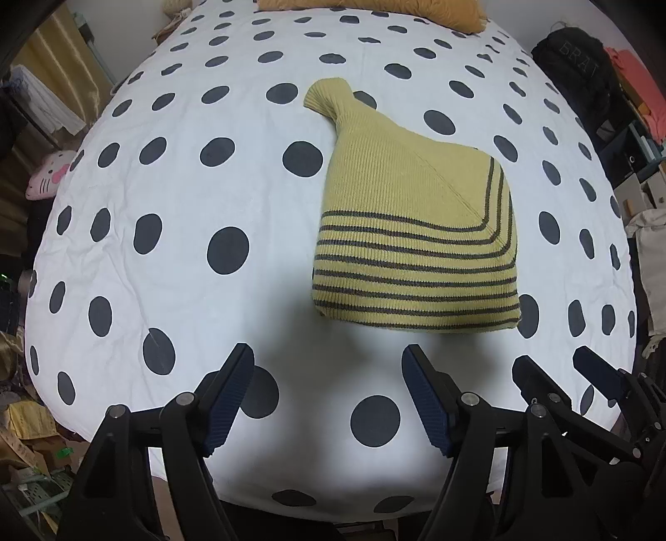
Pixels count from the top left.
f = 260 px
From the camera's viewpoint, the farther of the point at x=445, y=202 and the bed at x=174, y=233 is the bed at x=174, y=233.
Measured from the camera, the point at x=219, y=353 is 26.8 centimeters away.
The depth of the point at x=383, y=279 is 24.5 centimeters.
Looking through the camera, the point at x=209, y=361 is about 26.5 centimeters away.
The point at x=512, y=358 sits 26.2 centimeters from the camera.
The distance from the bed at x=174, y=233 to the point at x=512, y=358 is 48.0 centimeters.
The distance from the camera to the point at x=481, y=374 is 25.8 centimeters.
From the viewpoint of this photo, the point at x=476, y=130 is 35.2 centimeters away.
